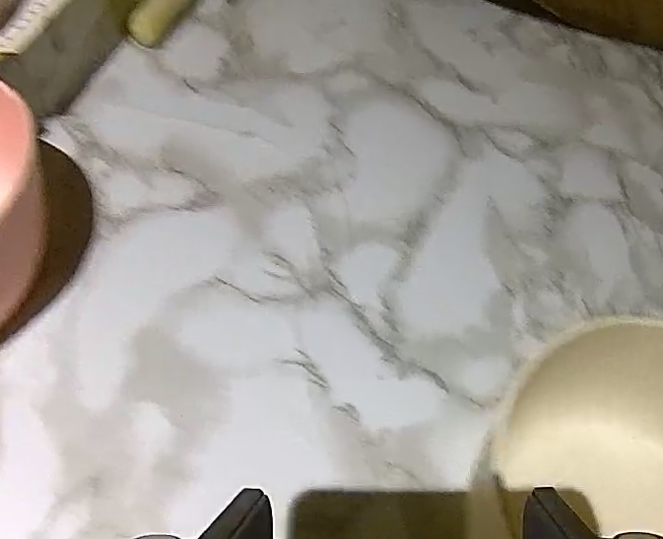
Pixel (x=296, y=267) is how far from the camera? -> 11.5 inches
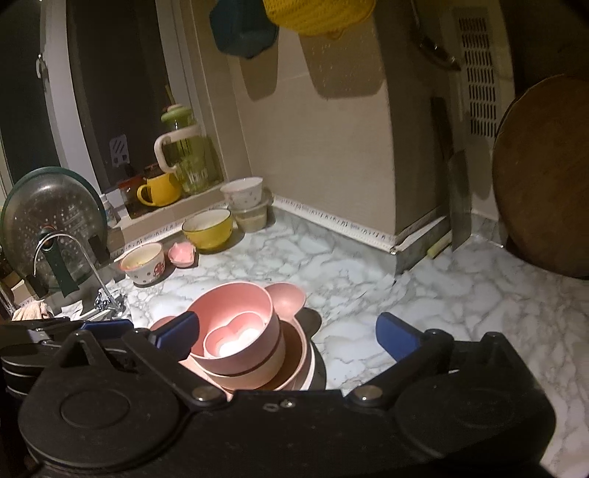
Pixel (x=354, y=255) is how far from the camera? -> 21.0 inches
